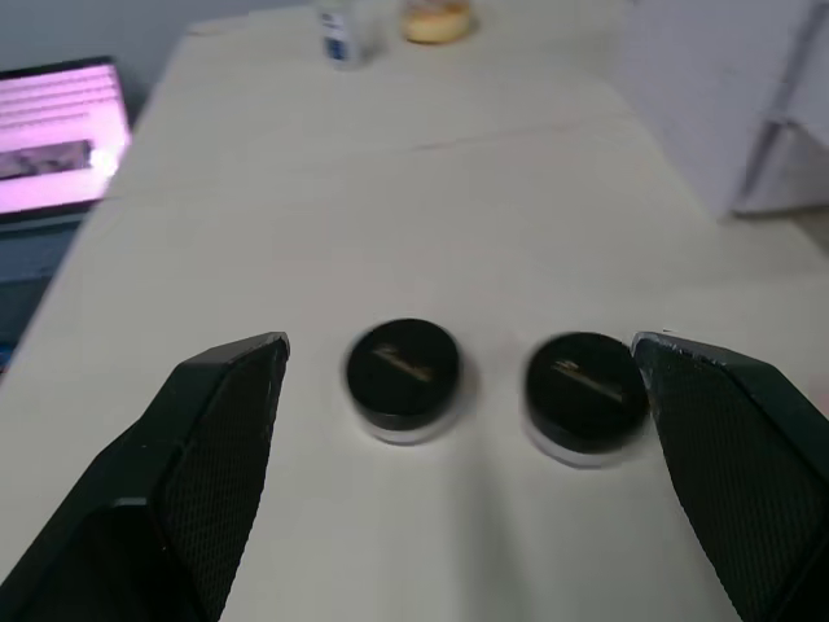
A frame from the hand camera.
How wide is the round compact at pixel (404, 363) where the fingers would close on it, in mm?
approx. 47 millimeters
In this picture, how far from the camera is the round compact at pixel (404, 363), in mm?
approx. 219 millimeters
